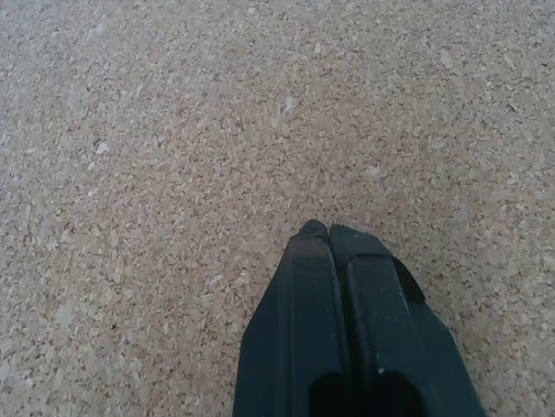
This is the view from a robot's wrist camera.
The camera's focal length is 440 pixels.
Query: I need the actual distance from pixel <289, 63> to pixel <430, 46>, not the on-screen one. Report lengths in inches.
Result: Estimated: 1.8 in.
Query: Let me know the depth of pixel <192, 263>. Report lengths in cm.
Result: It's roughly 11.1 cm from the lens.
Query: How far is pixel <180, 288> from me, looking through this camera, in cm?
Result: 10.9 cm.
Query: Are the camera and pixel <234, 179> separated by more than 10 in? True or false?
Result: False
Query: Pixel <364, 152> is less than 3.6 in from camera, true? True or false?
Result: False
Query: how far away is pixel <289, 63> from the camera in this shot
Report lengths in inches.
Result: Somewhere near 5.6 in.
